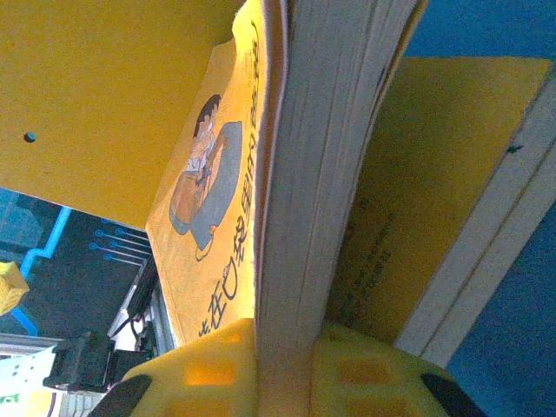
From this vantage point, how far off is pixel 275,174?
Estimated at 6.1 centimeters.
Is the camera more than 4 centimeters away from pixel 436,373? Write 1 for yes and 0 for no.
1
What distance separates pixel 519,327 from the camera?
Pixel 519,327 sits about 9.0 centimeters away.
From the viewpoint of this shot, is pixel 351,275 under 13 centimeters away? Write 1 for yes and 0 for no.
1
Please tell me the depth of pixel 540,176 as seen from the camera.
Maybe 8.3 centimeters.
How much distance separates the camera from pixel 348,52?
I'd estimate 5.5 centimeters.
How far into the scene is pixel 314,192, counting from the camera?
Pixel 314,192 sits about 6.3 centimeters away.
